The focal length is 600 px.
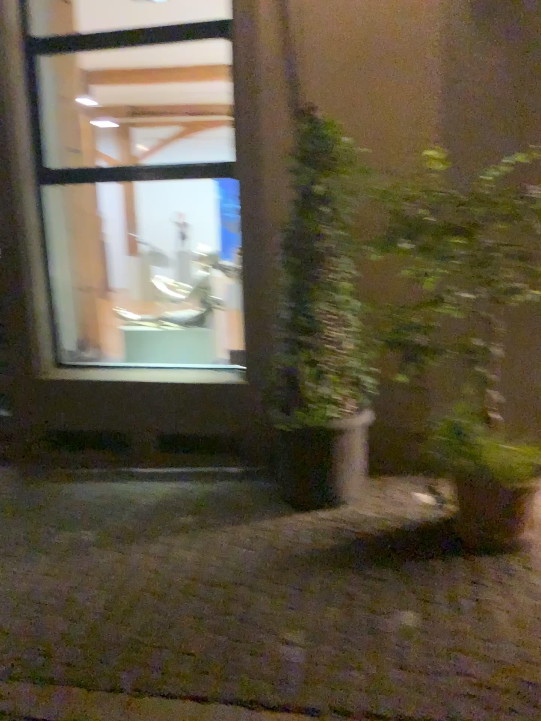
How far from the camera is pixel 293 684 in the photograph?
7.02 feet

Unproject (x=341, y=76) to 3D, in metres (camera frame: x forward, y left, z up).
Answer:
(3.51, -0.42, 1.62)

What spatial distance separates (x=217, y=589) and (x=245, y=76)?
2.83 m

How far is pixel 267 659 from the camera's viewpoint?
2258mm

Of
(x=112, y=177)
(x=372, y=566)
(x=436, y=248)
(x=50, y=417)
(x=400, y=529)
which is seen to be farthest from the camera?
(x=50, y=417)

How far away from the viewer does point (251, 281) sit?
369cm

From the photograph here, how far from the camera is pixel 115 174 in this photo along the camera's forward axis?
3.94m

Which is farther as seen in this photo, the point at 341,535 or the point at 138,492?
the point at 138,492

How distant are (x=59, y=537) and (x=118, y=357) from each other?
5.13ft

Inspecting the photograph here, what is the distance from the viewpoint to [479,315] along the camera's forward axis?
343 cm

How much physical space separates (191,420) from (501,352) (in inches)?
81.2

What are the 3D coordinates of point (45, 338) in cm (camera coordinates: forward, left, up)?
(421, 157, 10)

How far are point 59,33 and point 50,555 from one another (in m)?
3.34

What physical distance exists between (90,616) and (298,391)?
5.12 feet

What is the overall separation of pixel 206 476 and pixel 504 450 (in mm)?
1897

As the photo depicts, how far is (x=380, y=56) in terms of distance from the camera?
3.44m

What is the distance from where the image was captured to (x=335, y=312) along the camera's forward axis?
326 centimetres

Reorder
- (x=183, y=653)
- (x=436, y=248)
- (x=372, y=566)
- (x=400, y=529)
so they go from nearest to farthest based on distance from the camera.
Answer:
1. (x=183, y=653)
2. (x=436, y=248)
3. (x=372, y=566)
4. (x=400, y=529)

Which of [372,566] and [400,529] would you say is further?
[400,529]

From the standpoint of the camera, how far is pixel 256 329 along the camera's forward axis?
3.74m

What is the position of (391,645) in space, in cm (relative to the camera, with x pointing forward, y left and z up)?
(227, -46, -111)

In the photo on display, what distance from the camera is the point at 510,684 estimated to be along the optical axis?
2.06 m

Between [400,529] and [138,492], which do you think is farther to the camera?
[138,492]
